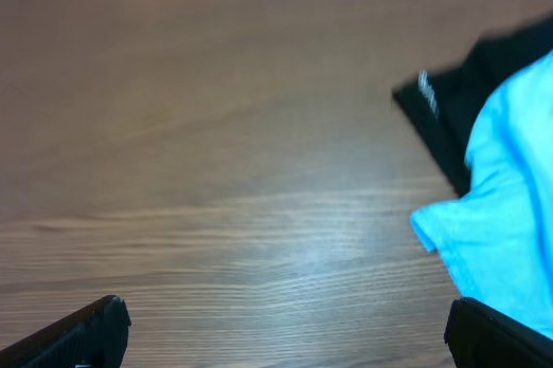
**Is the separation between the dark cloth at [442, 110] and the tool tip below 50 cm?
(A) Yes
(B) No**
A

**Sideways, where's the light blue T-shirt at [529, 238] compared to the fingertips?
(A) left by 21.9 cm
(B) right by 21.9 cm**
B

**How far does the arm still need to advance before the fingertips are even with the light blue T-shirt?
(A) 8.8 cm
(B) 19.3 cm
(C) 42.3 cm
(D) 4.0 cm**
B

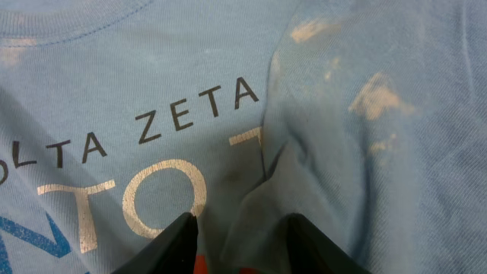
**Is the separation between the T-shirt at [134, 75] and the tool tip below 20 cm?
(A) No
(B) Yes**
B

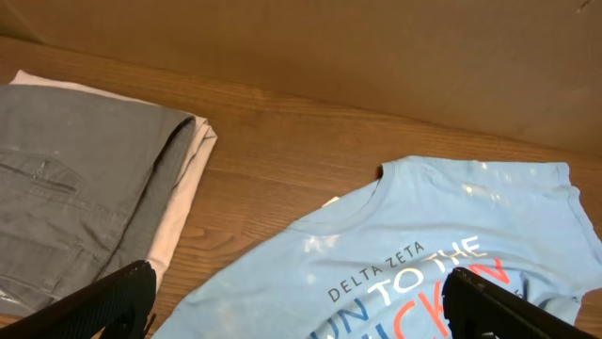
**Is the separation between the light blue T-shirt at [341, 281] and the tool tip below 23 cm?
(A) No
(B) Yes**
A

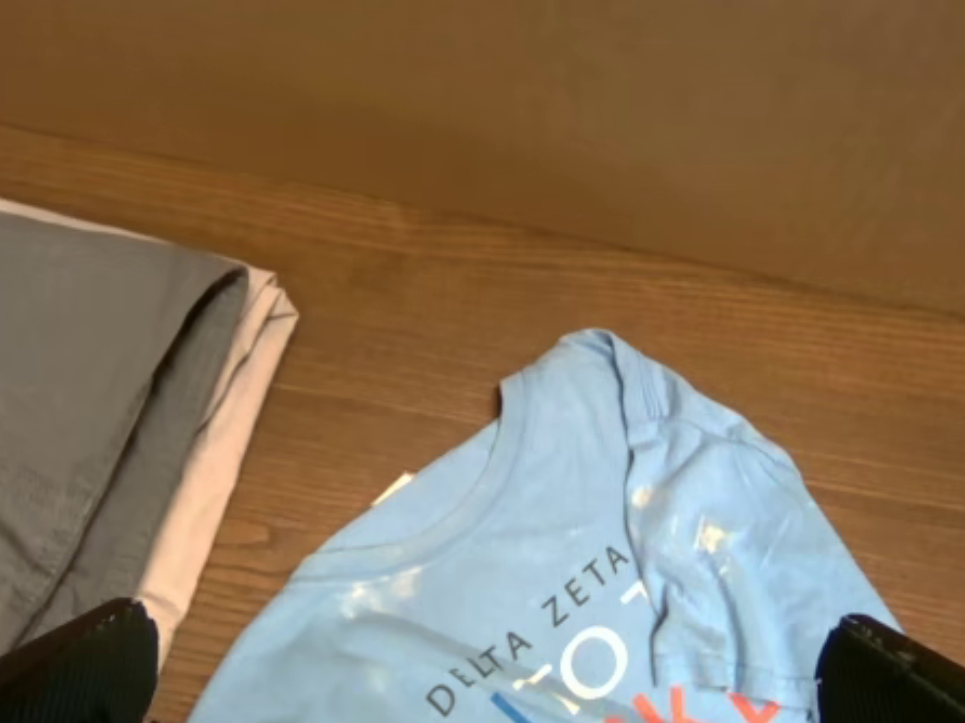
**Is the separation between the grey trousers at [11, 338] and the tool tip below 80 cm?
(A) No
(B) Yes**
B

